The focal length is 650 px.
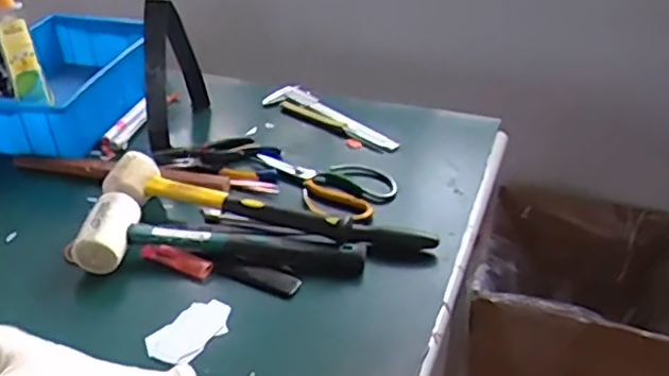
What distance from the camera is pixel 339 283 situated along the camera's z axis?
25.12 inches

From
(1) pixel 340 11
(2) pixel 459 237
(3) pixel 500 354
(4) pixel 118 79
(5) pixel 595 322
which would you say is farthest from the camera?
(1) pixel 340 11

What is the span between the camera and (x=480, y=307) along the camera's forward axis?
42.96 inches

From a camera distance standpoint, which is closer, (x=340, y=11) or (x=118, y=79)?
(x=118, y=79)

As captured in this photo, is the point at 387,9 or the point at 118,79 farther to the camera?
the point at 387,9

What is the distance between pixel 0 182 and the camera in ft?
2.587

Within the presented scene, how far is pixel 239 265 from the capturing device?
2.126ft

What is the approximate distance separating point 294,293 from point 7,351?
353 millimetres

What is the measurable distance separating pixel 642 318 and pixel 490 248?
535 millimetres

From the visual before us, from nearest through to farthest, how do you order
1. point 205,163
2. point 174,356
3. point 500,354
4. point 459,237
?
point 174,356 < point 459,237 < point 205,163 < point 500,354

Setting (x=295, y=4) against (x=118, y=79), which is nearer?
(x=118, y=79)

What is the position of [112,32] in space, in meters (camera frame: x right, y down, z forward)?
(-0.358, -0.251, 1.041)

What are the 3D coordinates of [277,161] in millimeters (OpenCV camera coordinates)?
(-72, -33, 819)

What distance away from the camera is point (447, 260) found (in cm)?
67.2

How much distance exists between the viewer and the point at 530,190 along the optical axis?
131.0 centimetres

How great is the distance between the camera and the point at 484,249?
1.183 m

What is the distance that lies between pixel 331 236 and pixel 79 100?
15.69 inches

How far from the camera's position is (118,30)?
3.412 feet

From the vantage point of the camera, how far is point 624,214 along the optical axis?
4.189 feet

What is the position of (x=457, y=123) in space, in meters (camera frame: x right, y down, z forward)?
(0.176, -0.092, 0.927)

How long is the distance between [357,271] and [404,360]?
0.110 meters

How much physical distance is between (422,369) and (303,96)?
1.695ft

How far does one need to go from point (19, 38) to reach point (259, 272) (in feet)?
1.453
